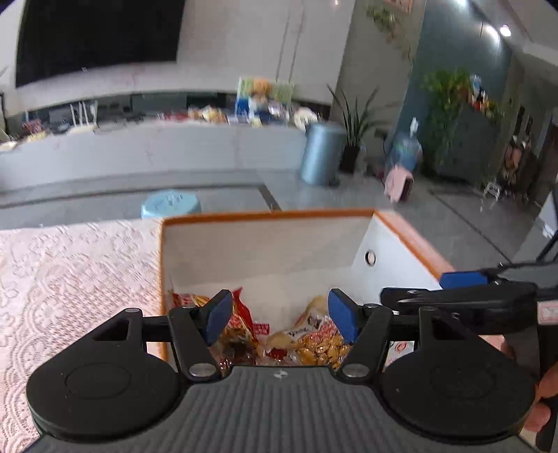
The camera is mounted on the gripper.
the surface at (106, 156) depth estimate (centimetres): 126
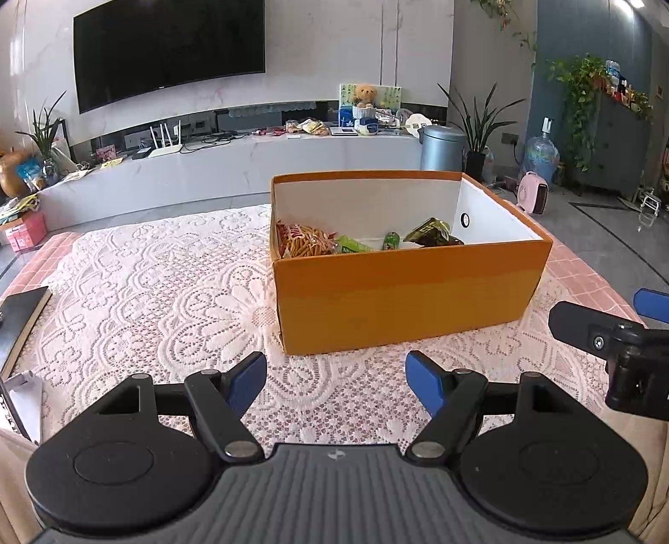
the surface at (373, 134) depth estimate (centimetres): 169
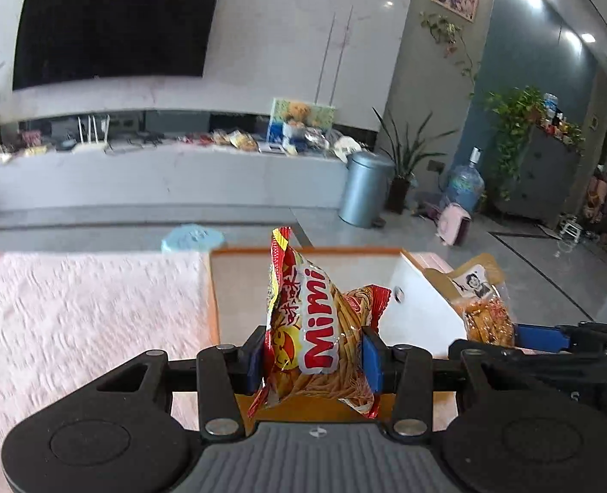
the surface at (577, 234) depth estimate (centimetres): 276
